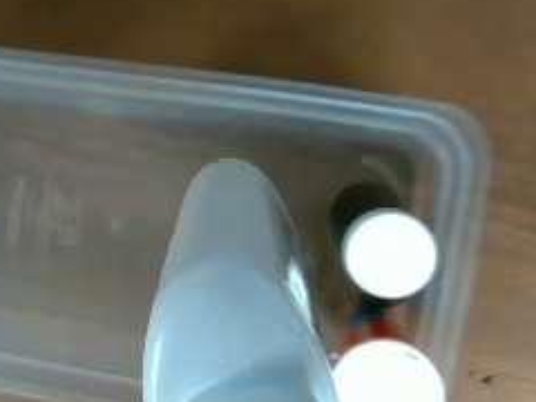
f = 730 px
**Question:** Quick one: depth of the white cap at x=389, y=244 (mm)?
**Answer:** about 244 mm

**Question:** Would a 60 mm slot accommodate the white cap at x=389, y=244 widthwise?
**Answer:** yes

